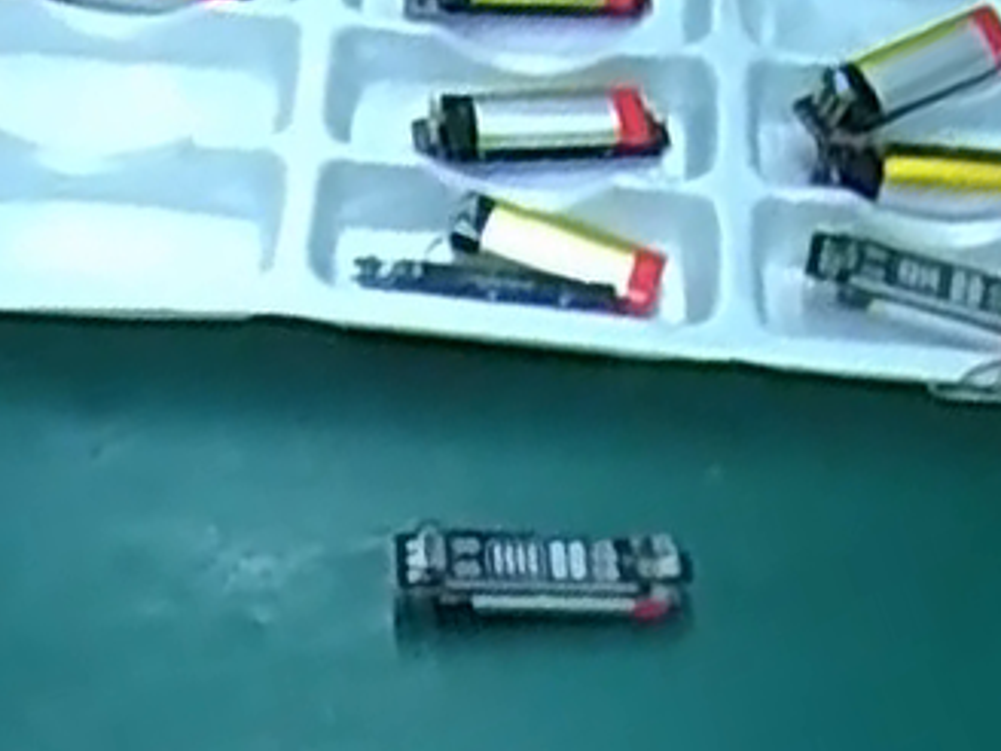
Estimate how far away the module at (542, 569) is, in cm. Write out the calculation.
Endpoints: (394, 575), (691, 575)
Actual size ≈ 7.0 cm
Size in the image = 691 − 394 = 297 px
Focal length ≈ 2040 px
Distance = focal length × actual size / size in the image = 2040 × 7.0 / 297 = 48.1 cm
